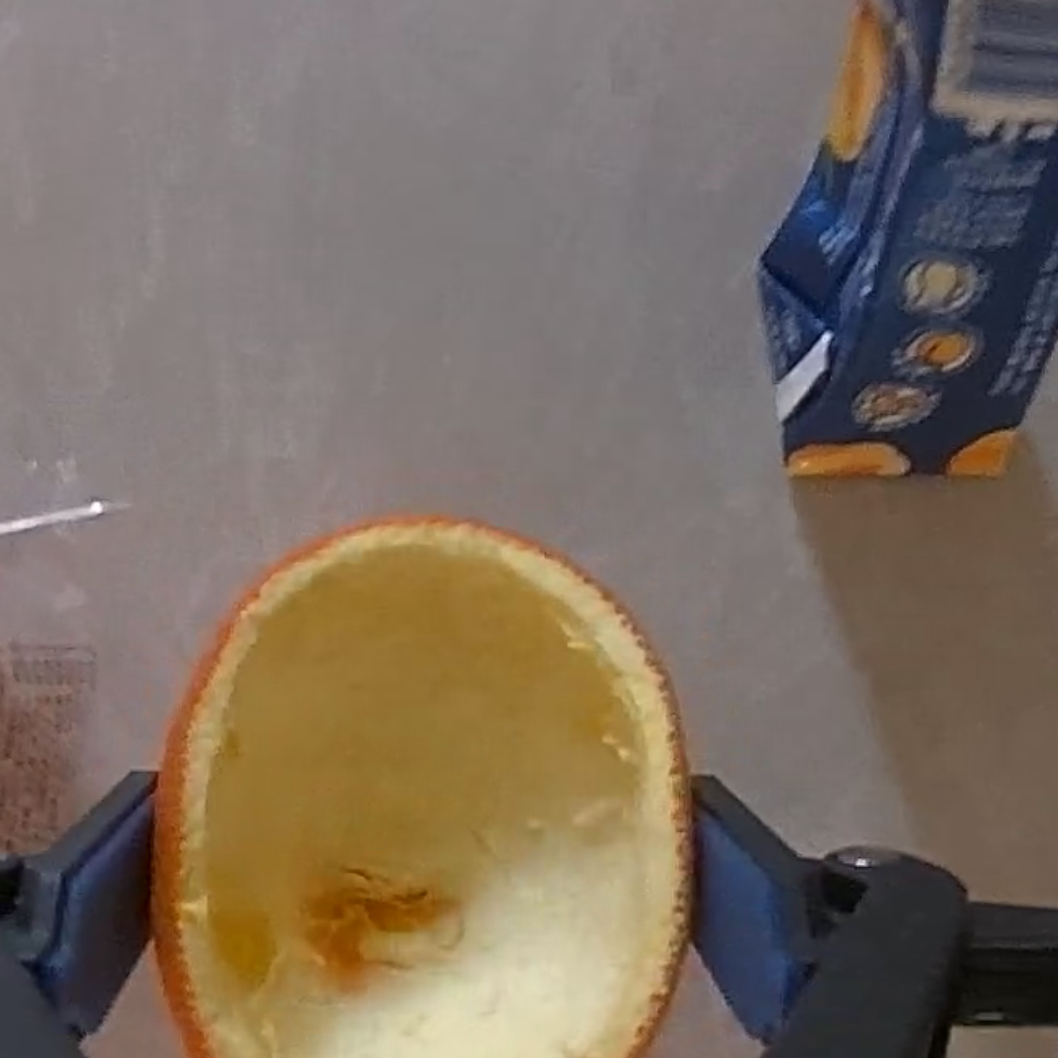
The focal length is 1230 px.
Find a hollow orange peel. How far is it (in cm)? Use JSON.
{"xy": [425, 836], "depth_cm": 13.7}
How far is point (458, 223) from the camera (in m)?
0.23
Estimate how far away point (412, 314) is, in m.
0.23
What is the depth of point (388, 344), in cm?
22.8
